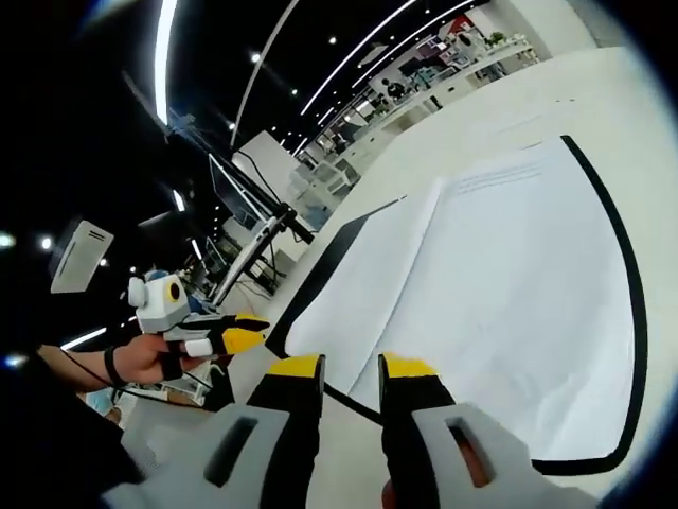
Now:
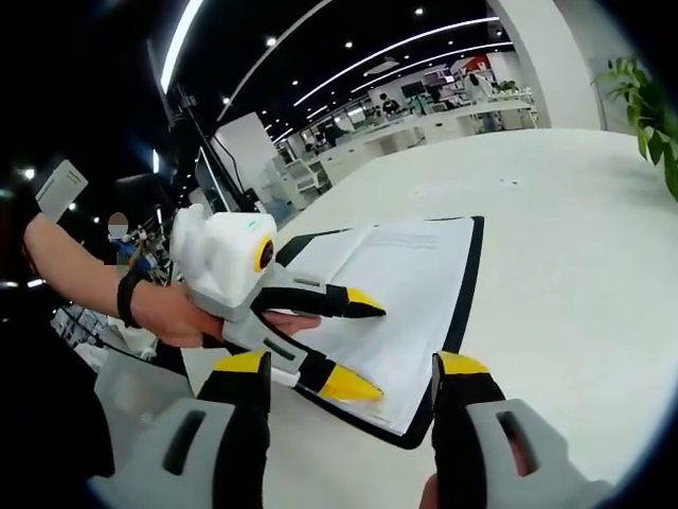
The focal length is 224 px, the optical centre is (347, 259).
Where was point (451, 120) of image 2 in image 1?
[461, 81]
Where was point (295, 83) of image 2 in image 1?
[294, 92]
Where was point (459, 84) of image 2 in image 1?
[451, 50]
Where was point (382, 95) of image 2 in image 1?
[384, 81]
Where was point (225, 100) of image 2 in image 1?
[231, 125]
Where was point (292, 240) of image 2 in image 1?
[342, 229]
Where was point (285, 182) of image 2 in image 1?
[315, 188]
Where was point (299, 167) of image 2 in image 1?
[325, 169]
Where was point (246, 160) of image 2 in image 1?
[271, 177]
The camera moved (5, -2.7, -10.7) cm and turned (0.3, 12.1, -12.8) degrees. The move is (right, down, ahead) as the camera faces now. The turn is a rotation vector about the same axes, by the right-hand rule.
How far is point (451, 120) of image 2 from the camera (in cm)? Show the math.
Same point in image 1: (461, 81)
Lens distortion: too large to triangulate
Depth by eye ≈ 170.8 cm
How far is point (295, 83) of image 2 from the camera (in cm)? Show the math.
Same point in image 1: (294, 92)
Lens distortion: too large to triangulate
Depth by eye ≈ 373.4 cm
